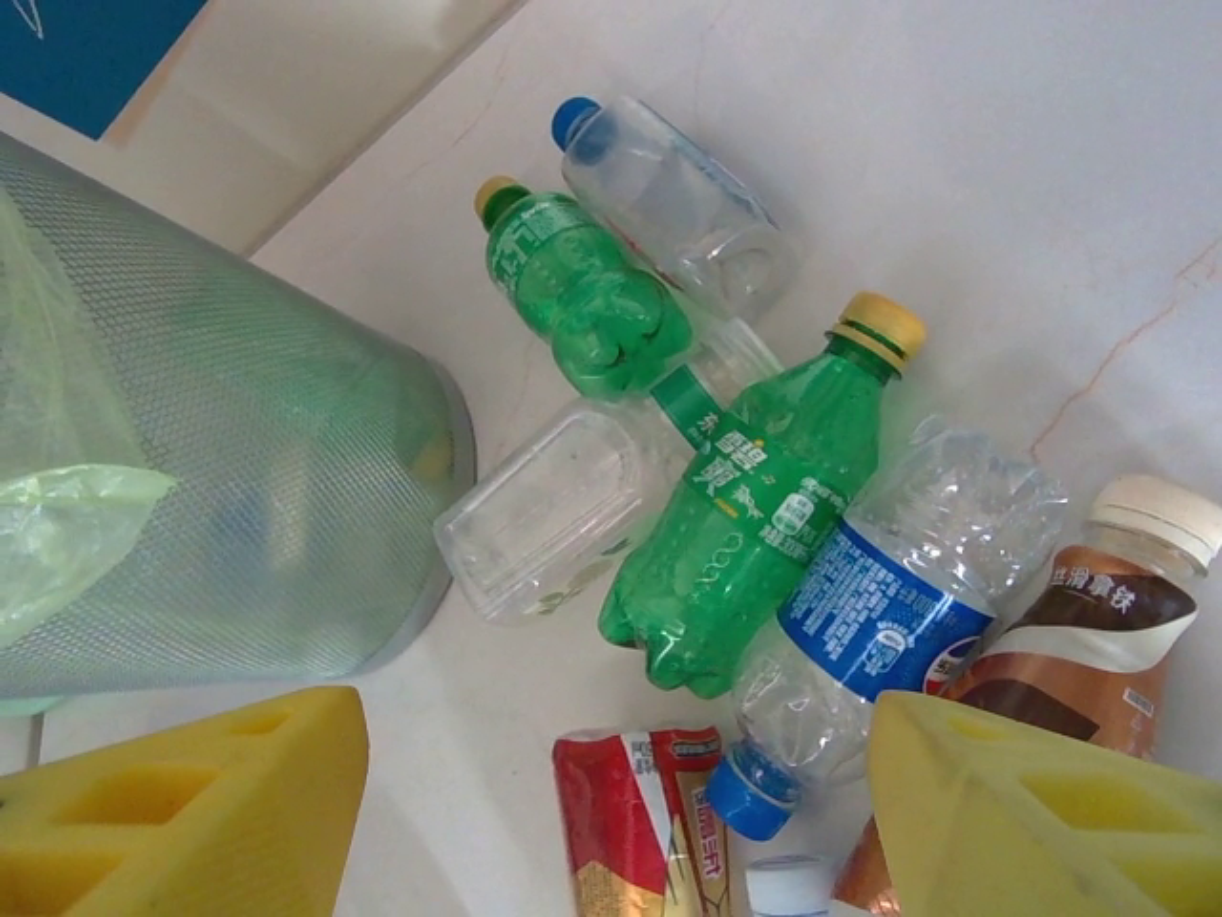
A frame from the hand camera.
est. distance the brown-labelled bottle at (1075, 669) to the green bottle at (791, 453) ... 0.103 m
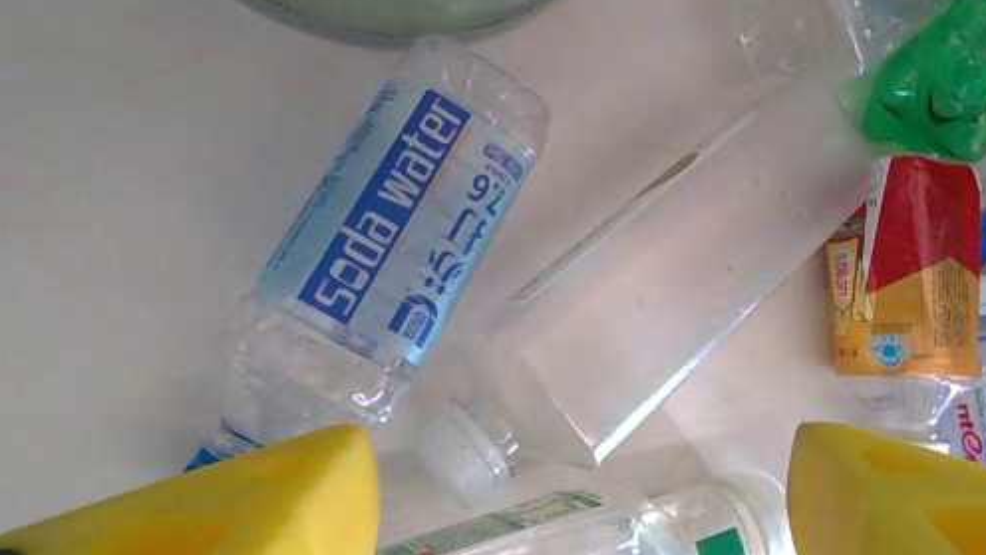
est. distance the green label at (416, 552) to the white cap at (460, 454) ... 0.030 m
